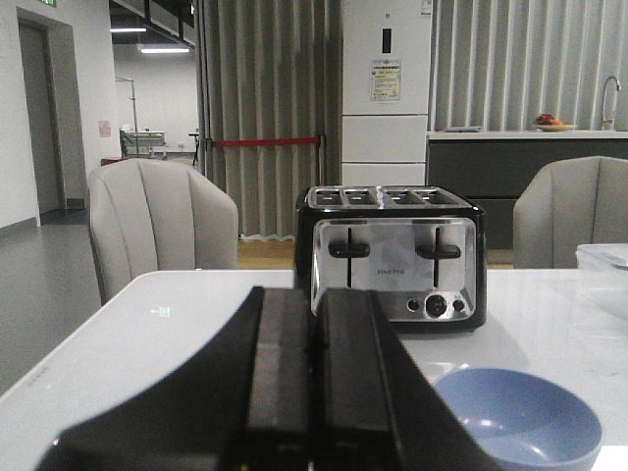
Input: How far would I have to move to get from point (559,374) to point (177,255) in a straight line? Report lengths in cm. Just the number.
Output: 123.8
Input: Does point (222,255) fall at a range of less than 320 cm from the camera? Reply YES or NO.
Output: YES
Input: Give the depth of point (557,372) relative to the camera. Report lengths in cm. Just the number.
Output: 56.4
